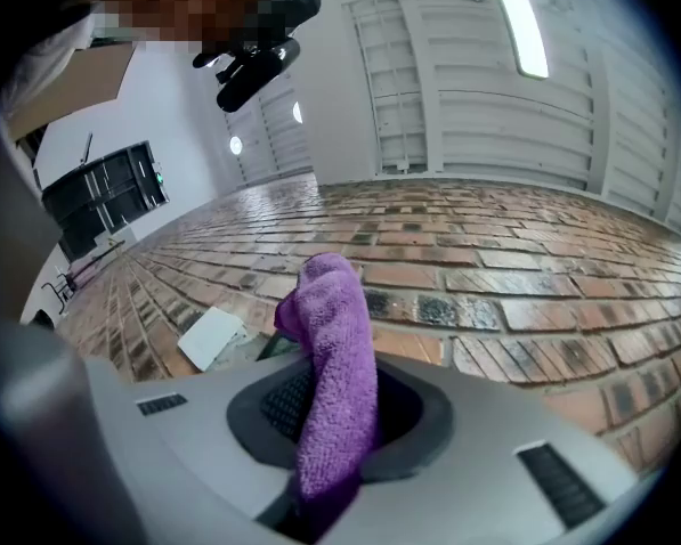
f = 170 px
Checking: how far is the cloth seen at column 334, row 360 from my camera right now? Measure in cm. Roughly is fine. Number only.
Answer: 8
Give the depth of the spot at pixel column 416, row 149 relative to the camera. Measure in cm. Roughly is fine. Number only.
Answer: 101
Is the spot at pixel column 457, row 185 further back in the scene than the spot at pixel column 253, row 354? (yes/no)
Answer: yes
